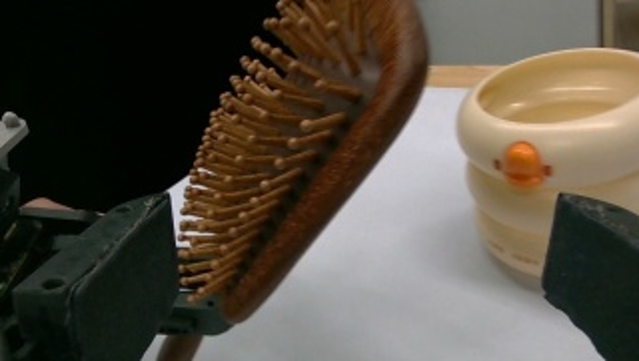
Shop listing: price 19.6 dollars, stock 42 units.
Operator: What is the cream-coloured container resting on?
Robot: The cream-coloured container is resting on a white surface.
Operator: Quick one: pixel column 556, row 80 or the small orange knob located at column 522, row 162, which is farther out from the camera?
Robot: Pixel column 556, row 80
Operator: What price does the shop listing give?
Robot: The shop listing gives a price of 19.6 dollars.
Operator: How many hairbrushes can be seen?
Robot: One hairbrush
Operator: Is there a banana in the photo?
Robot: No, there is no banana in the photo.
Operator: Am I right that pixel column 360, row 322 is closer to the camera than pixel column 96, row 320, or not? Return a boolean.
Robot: False
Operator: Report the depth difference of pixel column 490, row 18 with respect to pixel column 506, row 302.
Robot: Approx. 1208mm
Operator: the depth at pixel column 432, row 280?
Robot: Approx. 271mm
